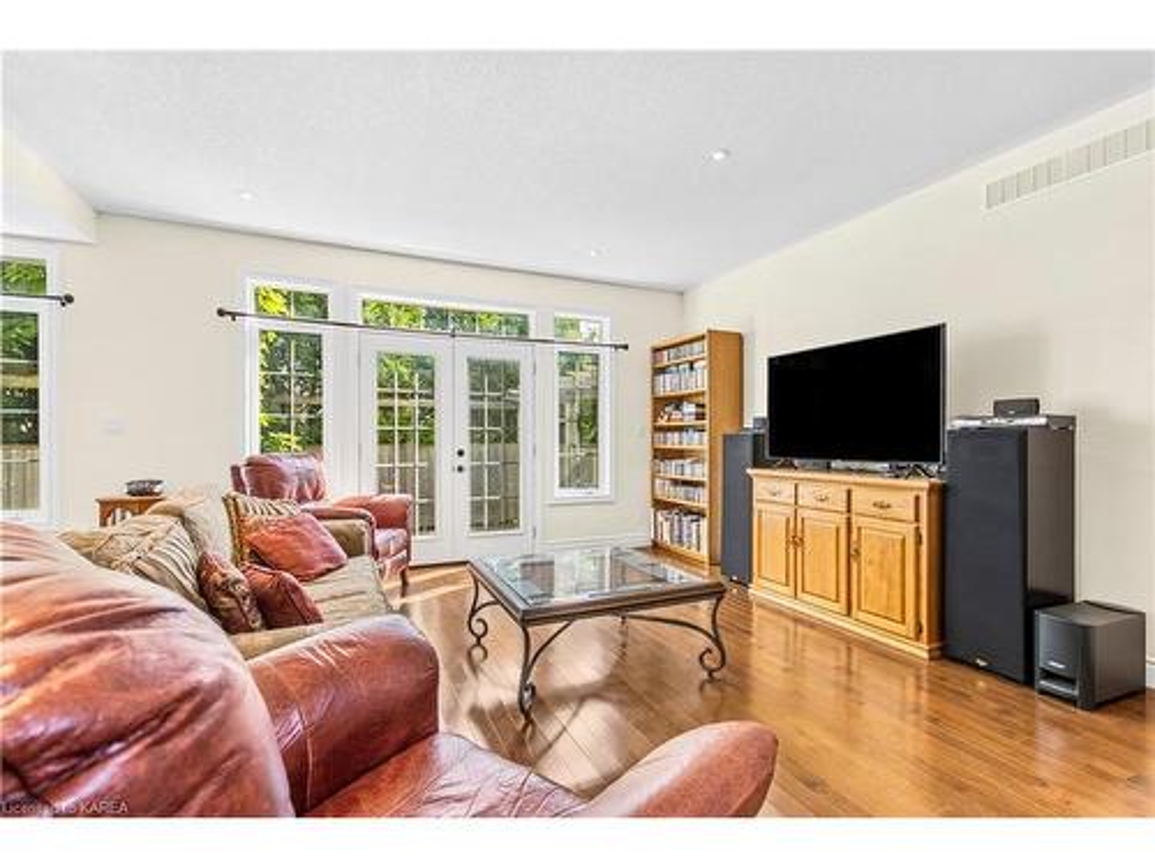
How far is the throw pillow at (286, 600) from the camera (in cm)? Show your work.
Edge pixels: (241, 566), (322, 621)
Actual span: about 29.0 cm
Span in pixels = sqrt((322 - 241)^2 + (621 - 566)^2) = 98 px
Focal length: about 550 px
Depth = focal length * actual span / span in pixels = 550 * 29.0 / 98 = 162.8 cm
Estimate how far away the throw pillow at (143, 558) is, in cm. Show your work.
Edge pixels: (59, 535), (200, 594)
Actual span: about 39.4 cm
Span in pixels = sqrt((200 - 59)^2 + (594 - 535)^2) = 153 px
Depth = focal length * actual span / span in pixels = 550 * 39.4 / 153 = 141.6 cm
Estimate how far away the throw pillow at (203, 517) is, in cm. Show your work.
Edge pixels: (185, 488), (231, 556)
Actual span: about 29.7 cm
Span in pixels = sqrt((231 - 185)^2 + (556 - 488)^2) = 82 px
Depth = focal length * actual span / span in pixels = 550 * 29.7 / 82 = 199.2 cm
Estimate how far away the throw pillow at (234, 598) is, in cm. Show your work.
Edge pixels: (206, 552), (247, 633)
Actual span: about 25.1 cm
Span in pixels = sqrt((247 - 206)^2 + (633 - 552)^2) = 91 px
Depth = focal length * actual span / span in pixels = 550 * 25.1 / 91 = 151.7 cm
